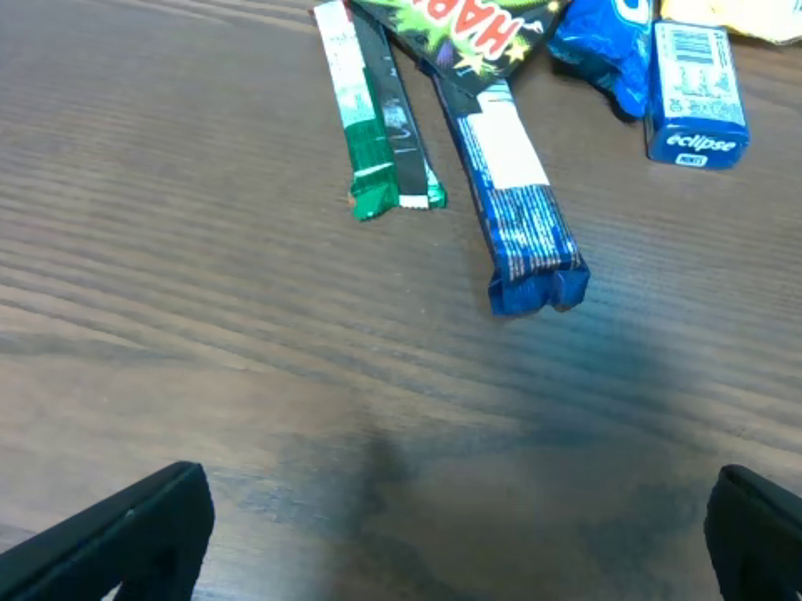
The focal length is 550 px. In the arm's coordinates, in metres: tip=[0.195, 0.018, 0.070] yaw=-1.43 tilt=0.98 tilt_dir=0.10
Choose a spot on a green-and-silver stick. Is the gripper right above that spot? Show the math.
Green-and-silver stick: at (361, 124)
Going straight down, the gripper lands at: (436, 543)
Offset right in the image ≈ -0.034 m
Offset up in the image ≈ 0.156 m
Image right, in the arm's axes = (cos(yaw), sin(yaw)) = (cos(-1.43), sin(-1.43)) = (0.140, -0.990)
Image up, in the arm's axes = (-sin(yaw), cos(yaw)) = (0.990, 0.140)
Move = offset right · image right + offset up · image up = -0.034 · (0.140, -0.990) + 0.156 · (0.990, 0.140) = (0.150, 0.056) m
New position = tip + move = (0.195, 0.018) + (0.150, 0.056) = (0.345, 0.074) m
Length of the move = √(0.150² + 0.056²) = 0.160 m
Lined up (within 0.02 m)? 0.160 ≥ 0.02, so no
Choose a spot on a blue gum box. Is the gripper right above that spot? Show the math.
Blue gum box: at (697, 97)
Going straight down, the gripper lands at: (436, 543)
Offset right in the image ≈ 0.110 m
Offset up in the image ≈ 0.177 m
Image right, in the arm's axes = (cos(yaw), sin(yaw)) = (cos(-1.43), sin(-1.43)) = (0.140, -0.990)
Image up, in the arm's axes = (-sin(yaw), cos(yaw)) = (0.990, 0.140)
Move = offset right · image right + offset up · image up = 0.110 · (0.140, -0.990) + 0.177 · (0.990, 0.140) = (0.191, -0.084) m
New position = tip + move = (0.195, 0.018) + (0.191, -0.084) = (0.386, -0.066) m
Length of the move = √(0.191² + (-0.084)²) = 0.209 m
Lined up (within 0.02 m)? 0.209 ≥ 0.02, so no
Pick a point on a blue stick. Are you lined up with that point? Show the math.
Blue stick: at (513, 199)
Going straight down, the gripper lands at: (436, 543)
Offset right in the image ≈ 0.027 m
Offset up in the image ≈ 0.118 m
Image right, in the arm's axes = (cos(yaw), sin(yaw)) = (cos(-1.43), sin(-1.43)) = (0.140, -0.990)
Image up, in the arm's axes = (-sin(yaw), cos(yaw)) = (0.990, 0.140)
Move = offset right · image right + offset up · image up = 0.027 · (0.140, -0.990) + 0.118 · (0.990, 0.140) = (0.121, -0.010) m
New position = tip + move = (0.195, 0.018) + (0.121, -0.010) = (0.316, 0.008) m
Length of the move = √(0.121² + (-0.010)²) = 0.121 m
Lined up (within 0.02 m)? 0.121 ≥ 0.02, so no
